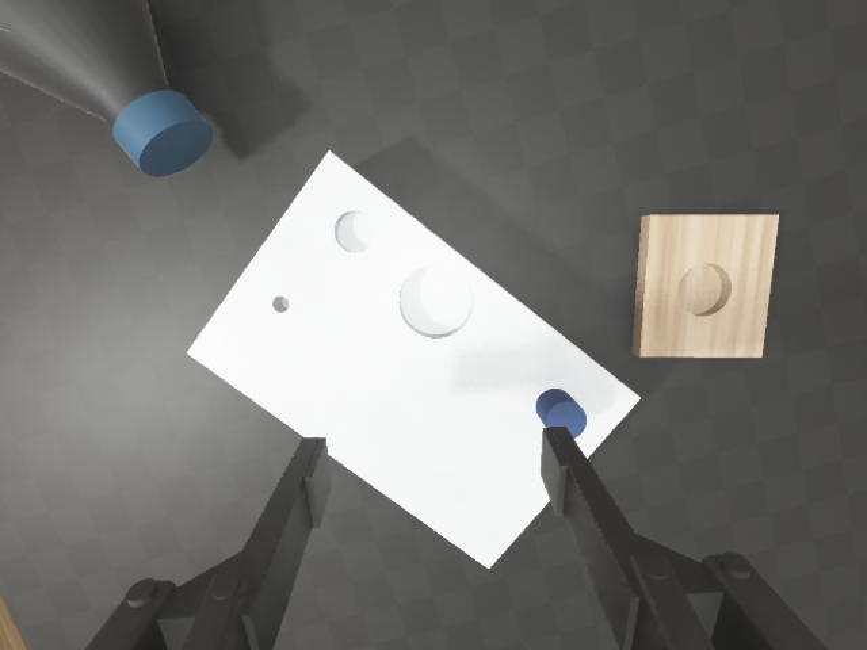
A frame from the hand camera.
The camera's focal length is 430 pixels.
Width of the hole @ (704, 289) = 24mm
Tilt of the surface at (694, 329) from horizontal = 0°
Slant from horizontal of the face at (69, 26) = 30°
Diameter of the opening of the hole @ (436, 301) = 30mm
